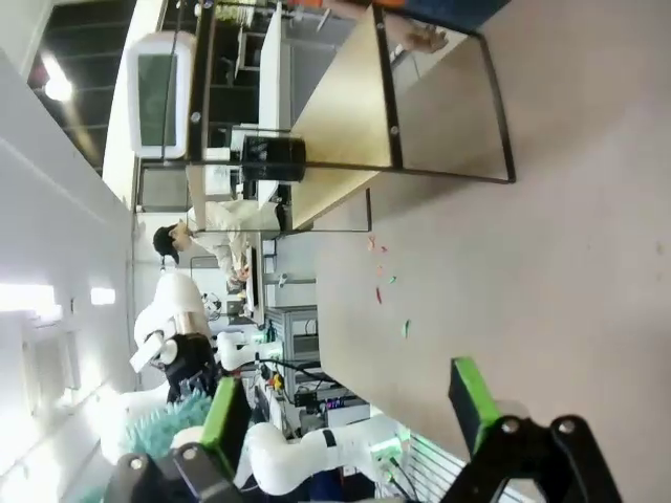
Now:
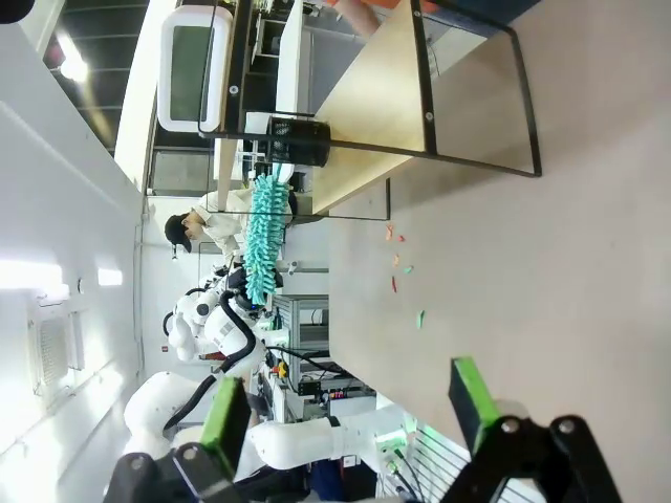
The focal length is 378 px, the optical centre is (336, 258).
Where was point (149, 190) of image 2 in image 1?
[138, 207]
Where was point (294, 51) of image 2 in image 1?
[273, 66]
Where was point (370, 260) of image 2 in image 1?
[354, 271]
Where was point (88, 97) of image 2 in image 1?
[73, 117]
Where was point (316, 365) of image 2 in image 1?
[310, 375]
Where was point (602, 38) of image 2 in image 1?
[571, 38]
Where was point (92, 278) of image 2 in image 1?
[85, 297]
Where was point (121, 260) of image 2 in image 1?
[113, 278]
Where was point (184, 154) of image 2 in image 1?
[172, 170]
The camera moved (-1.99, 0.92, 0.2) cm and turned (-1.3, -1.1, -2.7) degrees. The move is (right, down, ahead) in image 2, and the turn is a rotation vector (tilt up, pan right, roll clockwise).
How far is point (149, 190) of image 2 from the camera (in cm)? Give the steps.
In image 1: (138, 207)
Lens distortion: too large to triangulate
Depth ≈ 574.5 cm
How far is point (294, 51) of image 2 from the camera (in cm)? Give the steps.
In image 1: (273, 66)
Lens distortion: too large to triangulate
Depth ≈ 184.6 cm
